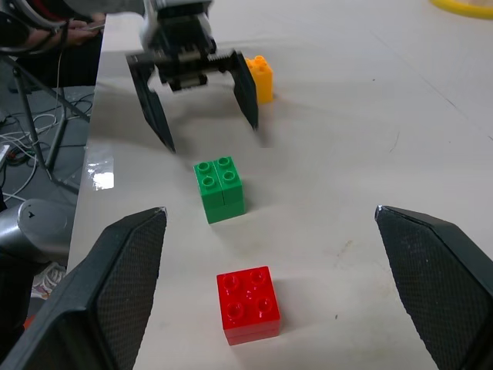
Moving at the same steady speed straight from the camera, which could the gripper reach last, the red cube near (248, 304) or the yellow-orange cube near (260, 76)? The yellow-orange cube.
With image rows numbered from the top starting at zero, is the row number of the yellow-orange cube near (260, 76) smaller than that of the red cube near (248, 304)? Yes.
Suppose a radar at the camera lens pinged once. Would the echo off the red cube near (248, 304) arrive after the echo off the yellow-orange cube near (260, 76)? No.
